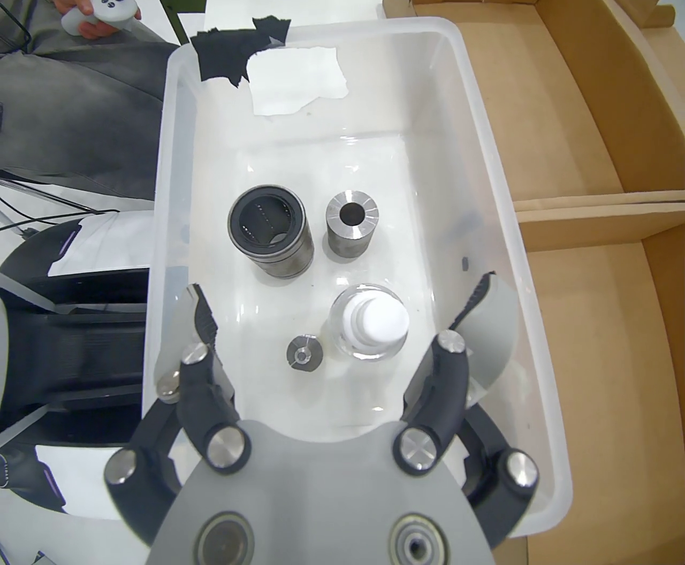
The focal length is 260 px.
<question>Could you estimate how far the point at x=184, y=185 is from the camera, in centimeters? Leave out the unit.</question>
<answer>16.1</answer>
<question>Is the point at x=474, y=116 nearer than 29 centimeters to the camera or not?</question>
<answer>yep</answer>
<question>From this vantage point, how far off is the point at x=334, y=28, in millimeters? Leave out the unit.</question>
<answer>161</answer>
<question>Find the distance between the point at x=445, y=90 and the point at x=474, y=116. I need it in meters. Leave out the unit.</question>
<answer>0.045</answer>
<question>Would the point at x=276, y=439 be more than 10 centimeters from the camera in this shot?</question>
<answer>nope</answer>
